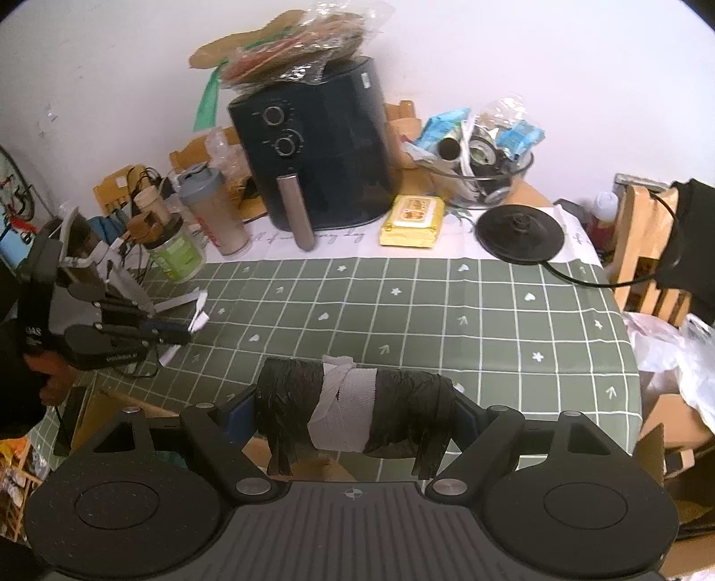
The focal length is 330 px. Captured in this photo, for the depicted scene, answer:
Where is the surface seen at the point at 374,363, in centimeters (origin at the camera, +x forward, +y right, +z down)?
(40.8, 2.7, 6.4)

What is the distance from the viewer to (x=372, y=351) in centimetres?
42.1

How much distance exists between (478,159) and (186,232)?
1.815 feet

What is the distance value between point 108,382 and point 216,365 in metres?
0.265

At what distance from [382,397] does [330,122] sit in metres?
0.457

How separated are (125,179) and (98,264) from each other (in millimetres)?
983

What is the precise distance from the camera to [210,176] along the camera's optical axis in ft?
1.682

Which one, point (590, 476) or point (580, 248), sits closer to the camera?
point (590, 476)

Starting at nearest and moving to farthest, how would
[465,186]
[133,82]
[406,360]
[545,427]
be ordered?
[545,427] < [406,360] < [465,186] < [133,82]

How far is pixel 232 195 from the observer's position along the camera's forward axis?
0.752 meters

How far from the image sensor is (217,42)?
1.183 ft

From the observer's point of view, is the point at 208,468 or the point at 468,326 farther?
the point at 468,326

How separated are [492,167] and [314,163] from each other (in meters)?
0.282

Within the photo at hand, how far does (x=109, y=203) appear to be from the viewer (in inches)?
46.81

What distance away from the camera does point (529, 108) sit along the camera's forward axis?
60.0 cm

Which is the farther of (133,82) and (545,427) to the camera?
(133,82)

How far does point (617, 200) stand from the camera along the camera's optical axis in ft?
1.857

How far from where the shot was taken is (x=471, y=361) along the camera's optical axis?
378mm

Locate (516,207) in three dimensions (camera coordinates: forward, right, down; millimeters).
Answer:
(520, 288, -182)

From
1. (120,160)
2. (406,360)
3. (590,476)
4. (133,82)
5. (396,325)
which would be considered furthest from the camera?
(120,160)

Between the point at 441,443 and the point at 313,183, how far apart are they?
49.1 cm

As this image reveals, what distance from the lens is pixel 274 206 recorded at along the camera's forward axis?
59.1cm

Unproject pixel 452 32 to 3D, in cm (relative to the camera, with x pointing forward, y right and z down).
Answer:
(52.1, 21.9, -60.9)
